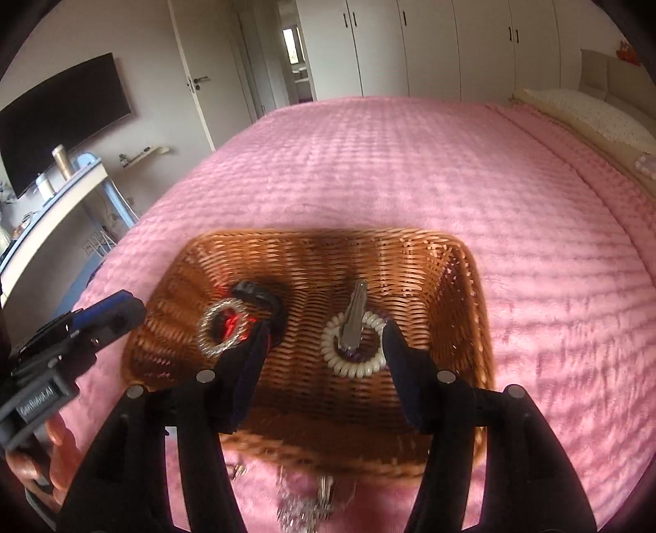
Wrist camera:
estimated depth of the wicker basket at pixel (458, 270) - 18 centimeters
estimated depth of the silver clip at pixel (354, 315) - 19 centimeters
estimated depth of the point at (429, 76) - 136 centimeters
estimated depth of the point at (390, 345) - 11 centimeters
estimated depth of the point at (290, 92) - 323 centimeters
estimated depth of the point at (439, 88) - 141 centimeters
